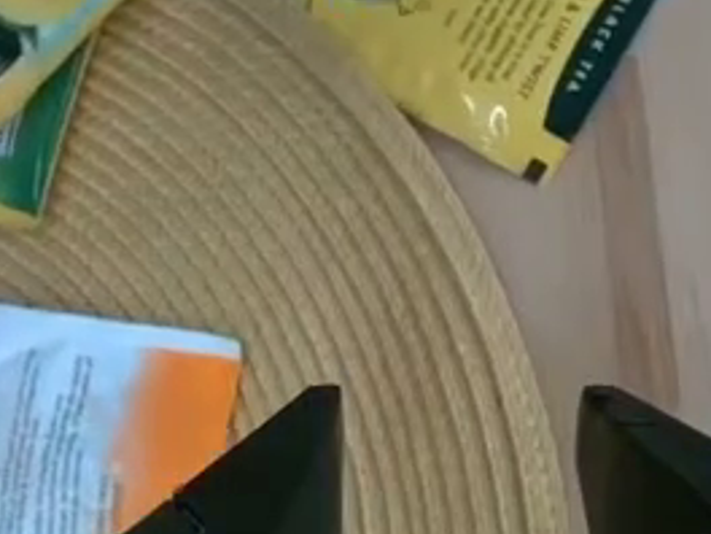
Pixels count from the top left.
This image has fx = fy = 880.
**How far apart are pixel (243, 22) and pixel (620, 281) in real space, point to point (centimetres)?**
~10.6 cm

**How far apart are pixel (550, 376) and pixel (604, 68) in real space, point to point (centimetres)?**
~6.7 cm

**How far apart are pixel (698, 219) and pixel (515, 182) in real space, point to point (centimetres)?**
~3.9 cm

**From this vantage point, how far off is pixel (706, 284) (centimetres)?**
~17.8 cm

**As seen in the photo, which lies farther from the camera: pixel (243, 22) or pixel (698, 219)?**
pixel (243, 22)

**Please verify whether the lens is less than 40 cm from pixel (620, 281). (yes/no)**
yes

**What depth does the camera see pixel (604, 68) at (centimetres)?**
~18.7 cm

**From the camera, how far is pixel (550, 376) (centimetres)?**
~18.5 cm

